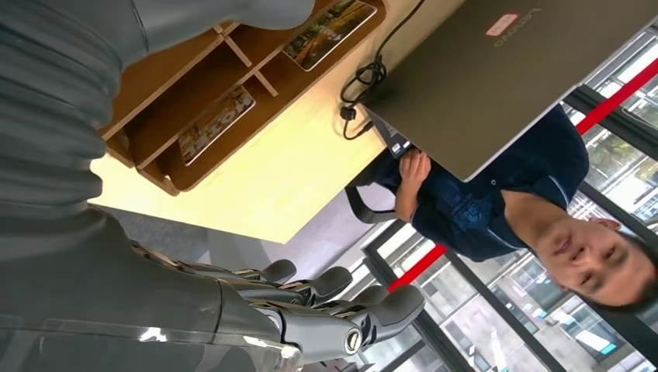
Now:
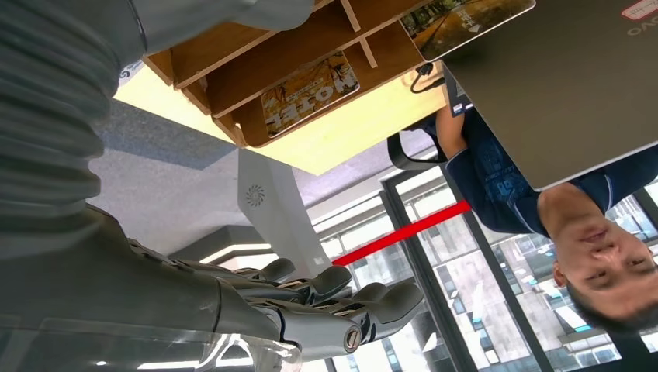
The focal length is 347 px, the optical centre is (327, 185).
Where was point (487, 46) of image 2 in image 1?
[398, 83]
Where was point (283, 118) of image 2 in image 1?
[197, 147]
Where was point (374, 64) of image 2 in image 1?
[274, 93]
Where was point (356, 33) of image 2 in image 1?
[249, 68]
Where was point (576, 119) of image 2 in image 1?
[481, 117]
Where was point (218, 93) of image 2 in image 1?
[139, 147]
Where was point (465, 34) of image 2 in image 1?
[332, 43]
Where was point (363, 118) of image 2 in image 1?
[312, 176]
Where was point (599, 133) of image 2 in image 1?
[501, 122]
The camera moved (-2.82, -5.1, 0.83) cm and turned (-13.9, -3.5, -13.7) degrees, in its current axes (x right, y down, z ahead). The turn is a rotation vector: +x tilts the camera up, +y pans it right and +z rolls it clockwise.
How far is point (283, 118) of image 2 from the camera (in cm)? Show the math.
Match in image 1: (197, 147)
Lens distortion: small
With the camera's turn undone = (197, 147) rotated by (13.9, 3.5, 13.7) degrees = (236, 31)
Shift in y = 31 − 118 = -87 px
Pixels from centre = 31 − 185 = -154 px
Depth = (focal length × move down − pixels from centre × move ahead) / shift = (347 × (-5.1) − (-154) × 0.83) / (-87) = (-1769.7 − (-127.82)) / (-87) = -1641.88 / (-87) = 18.9 cm
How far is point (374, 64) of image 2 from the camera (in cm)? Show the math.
Match in image 1: (274, 93)
Lens distortion: small
With the camera's turn undone = (274, 93) rotated by (13.9, 3.5, 13.7) degrees = (327, -13)
Shift in y = -13 − 64 = -77 px
Pixels from centre = -13 − 185 = -198 px
Depth = (focal length × move down − pixels from centre × move ahead) / shift = (347 × (-5.1) − (-198) × 0.83) / (-77) = (-1769.7 − (-164.34)) / (-77) = -1605.36 / (-77) = 20.8 cm
